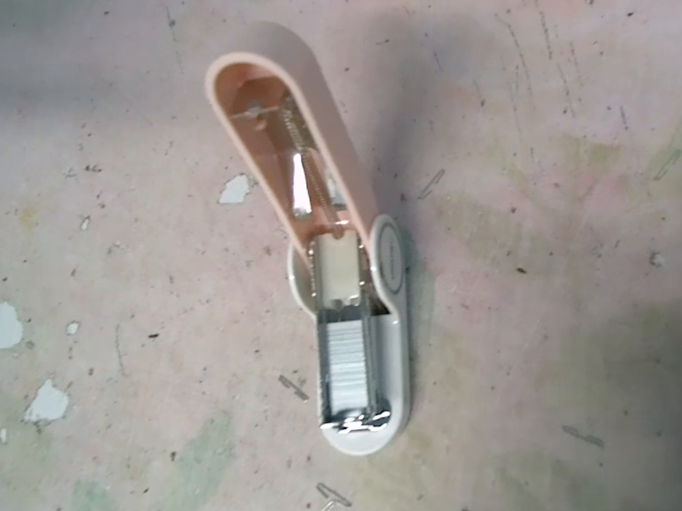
**Camera-to-surface at [656, 204] range? Report lengths in m. Use a full sentence.**
The depth of the surface at [656, 204] is 0.14 m.

**Find the depth of the surface at [632, 459]. Report lengths in m. Use a full sentence.**
The camera sees the surface at [632, 459] at a depth of 0.13 m.

**The surface at [635, 368]: less than 0.056 m from camera? (Y/N)**
N

**How far apart, point to point, are the surface at [1, 16] and the surface at [446, 510]? Report lengths in m. Use a full sentence.**
The surface at [1, 16] and the surface at [446, 510] are 0.26 m apart.

